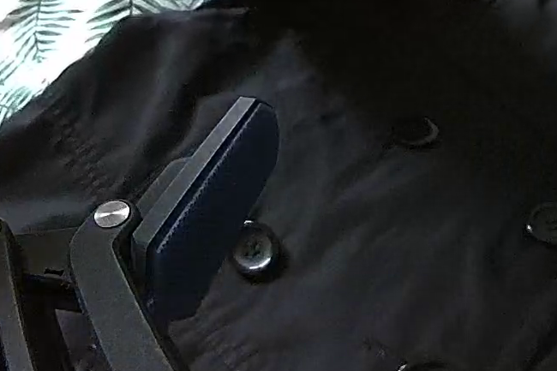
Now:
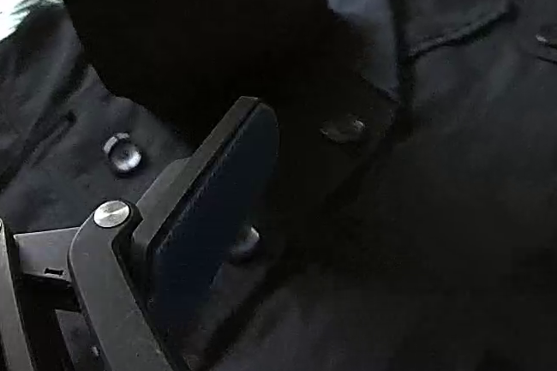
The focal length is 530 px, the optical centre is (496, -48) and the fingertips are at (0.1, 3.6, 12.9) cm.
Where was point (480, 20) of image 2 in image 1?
out of view
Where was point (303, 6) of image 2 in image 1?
[474, 40]
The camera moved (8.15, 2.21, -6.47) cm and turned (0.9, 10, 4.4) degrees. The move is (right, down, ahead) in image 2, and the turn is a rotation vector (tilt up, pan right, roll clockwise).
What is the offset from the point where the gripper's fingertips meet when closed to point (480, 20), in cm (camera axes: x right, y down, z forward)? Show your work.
In image 1: out of view, so can't triangulate
Depth ≈ 37.8 cm
Right of the camera = (x − centre x) × depth ÷ focal length = (480 − 496) × 37.8 ÷ 530 = -1.1 cm
Down from the camera = (y − centre y) × depth ÷ focal length = (20 − (-48)) × 37.8 ÷ 530 = 4.8 cm
Offset = (right, down, depth) − fingertips = (-1.1, 4.8, 37.8) − (0.1, 3.6, 12.9) = (-1.2, 1.2, 24.9) cm
Between the fingers? no
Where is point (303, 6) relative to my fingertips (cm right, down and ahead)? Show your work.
In image 1: (474, 40)
Lens distortion: too large to triangulate
Depth ≈ 31.1 cm
Right of the camera ≈ -11.9 cm
Down from the camera ≈ 3.4 cm
Offset = (right, down, depth) − fingertips = (-11.9, 3.4, 31.1) − (0.1, 3.6, 12.9) = (-12.0, -0.2, 18.2) cm
Between the fingers? no
